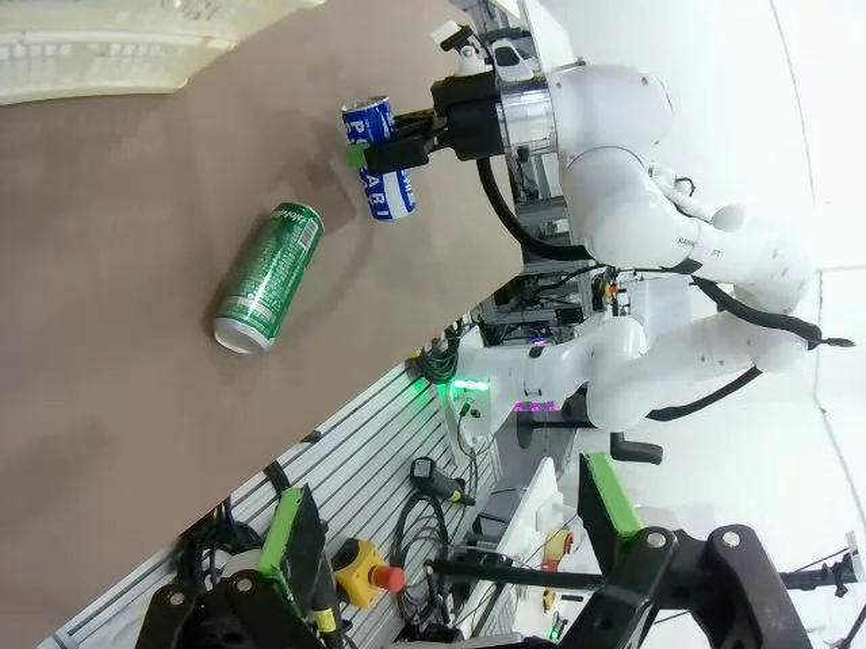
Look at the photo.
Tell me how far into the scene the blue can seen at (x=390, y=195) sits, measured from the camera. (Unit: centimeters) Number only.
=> 53.0
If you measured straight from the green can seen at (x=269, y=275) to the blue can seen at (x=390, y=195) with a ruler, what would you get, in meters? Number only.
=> 0.200
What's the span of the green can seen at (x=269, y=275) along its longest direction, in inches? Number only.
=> 5.5
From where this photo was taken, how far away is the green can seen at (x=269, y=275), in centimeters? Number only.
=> 38.3
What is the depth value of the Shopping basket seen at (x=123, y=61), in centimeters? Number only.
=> 24.4
